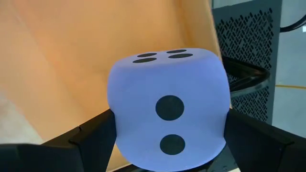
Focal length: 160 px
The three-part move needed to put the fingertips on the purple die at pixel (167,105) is 0.3 cm left, 1.4 cm up and 1.5 cm back.
